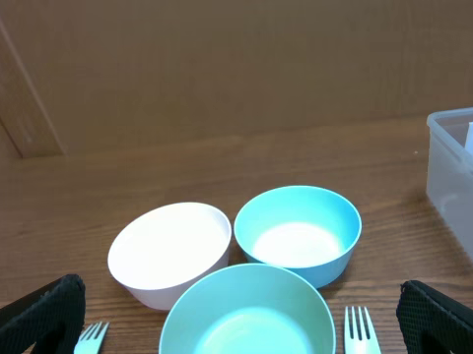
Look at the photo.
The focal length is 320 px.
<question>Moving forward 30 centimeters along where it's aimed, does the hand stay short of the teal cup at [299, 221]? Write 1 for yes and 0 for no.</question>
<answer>0</answer>
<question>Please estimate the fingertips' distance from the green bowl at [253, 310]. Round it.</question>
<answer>19 centimeters</answer>
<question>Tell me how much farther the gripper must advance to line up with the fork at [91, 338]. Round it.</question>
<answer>11 centimeters</answer>
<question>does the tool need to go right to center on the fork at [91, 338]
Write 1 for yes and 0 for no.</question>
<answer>0</answer>
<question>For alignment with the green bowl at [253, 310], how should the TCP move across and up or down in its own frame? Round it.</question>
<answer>right 1 centimeter, down 15 centimeters</answer>
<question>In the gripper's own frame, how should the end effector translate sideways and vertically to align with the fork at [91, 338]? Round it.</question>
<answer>left 13 centimeters, down 17 centimeters</answer>
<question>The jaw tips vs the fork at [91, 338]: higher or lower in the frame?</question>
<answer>higher</answer>
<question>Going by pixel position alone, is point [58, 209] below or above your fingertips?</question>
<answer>above</answer>
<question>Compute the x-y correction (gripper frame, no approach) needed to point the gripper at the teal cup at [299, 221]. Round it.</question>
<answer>right 6 centimeters, down 14 centimeters</answer>
